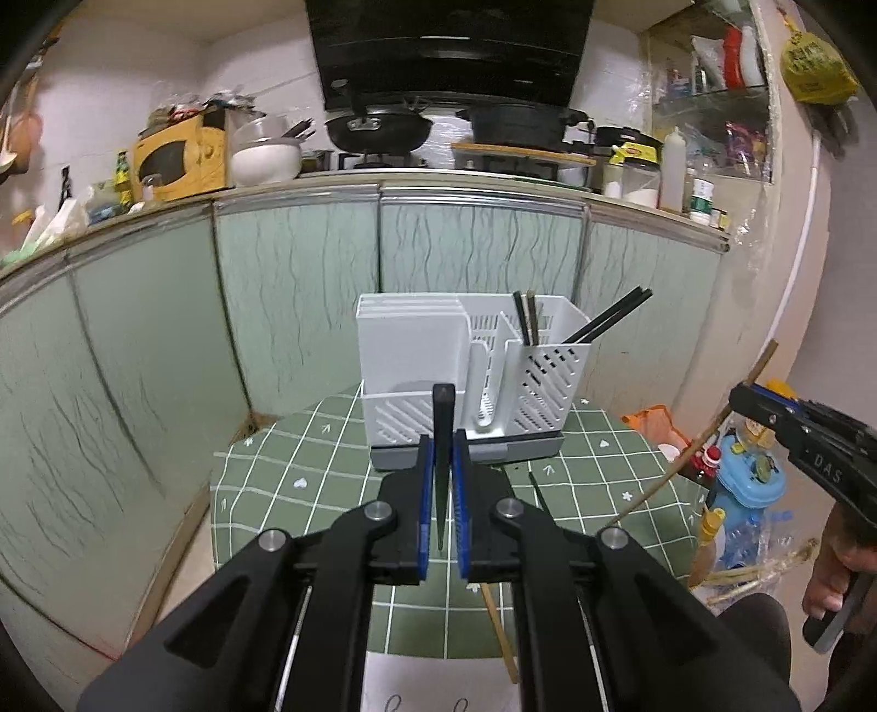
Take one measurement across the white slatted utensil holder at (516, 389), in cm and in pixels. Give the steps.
Physical size ≈ 16.7 cm
Opposite edges: (472, 293), (475, 440)
Apparent size = √((475 - 472)² + (440 - 293)²) = 147 px
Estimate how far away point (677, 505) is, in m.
0.318
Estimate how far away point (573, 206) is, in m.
0.630
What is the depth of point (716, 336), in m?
0.688
